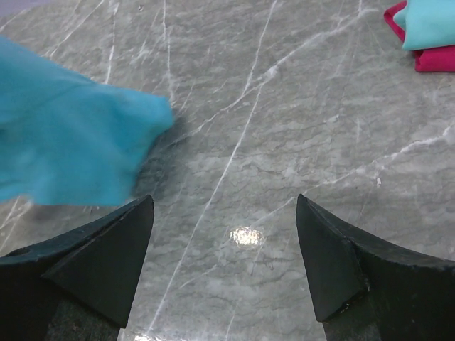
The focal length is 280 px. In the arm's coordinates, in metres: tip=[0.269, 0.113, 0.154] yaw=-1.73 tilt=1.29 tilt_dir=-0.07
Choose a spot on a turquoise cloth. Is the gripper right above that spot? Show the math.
Turquoise cloth: pixel (427, 20)
Where the gripper would land: (274, 242)
Offset right in the image ≈ 0.168 m
Offset up in the image ≈ 0.196 m
Image right, in the arm's axes = (cos(yaw), sin(yaw)) = (cos(-1.73), sin(-1.73)) = (-0.159, -0.987)
Image up, in the arm's axes = (-sin(yaw), cos(yaw)) = (0.987, -0.159)
Move = offset right × image right + offset up × image up = 0.168 × (-0.159, -0.987) + 0.196 × (0.987, -0.159) = (0.167, -0.197) m
New position = tip + move = (0.269, 0.113) + (0.167, -0.197) = (0.436, -0.084) m
Length of the move = √(0.167² + (-0.197)²) = 0.258 m
Lined up (within 0.02 m)? 0.258 ≥ 0.02, so no
